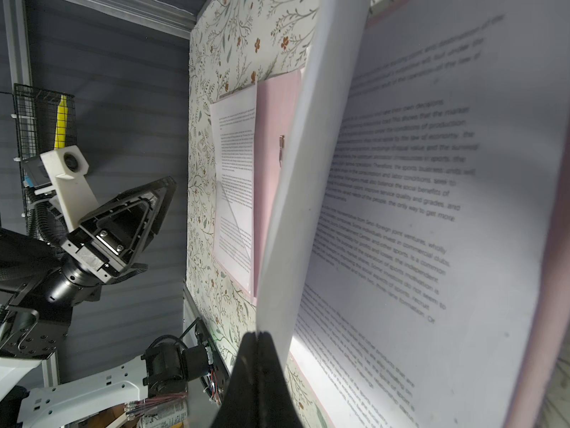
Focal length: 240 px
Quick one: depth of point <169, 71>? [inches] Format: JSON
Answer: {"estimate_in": 25.4}
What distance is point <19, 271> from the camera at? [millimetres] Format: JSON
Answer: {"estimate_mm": 229}
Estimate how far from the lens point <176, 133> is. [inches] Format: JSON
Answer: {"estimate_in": 27.3}
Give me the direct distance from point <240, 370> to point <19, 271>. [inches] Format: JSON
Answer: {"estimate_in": 12.4}
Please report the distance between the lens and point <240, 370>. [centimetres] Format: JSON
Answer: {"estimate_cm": 7.2}
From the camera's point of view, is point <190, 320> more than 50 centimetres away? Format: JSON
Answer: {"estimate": true}
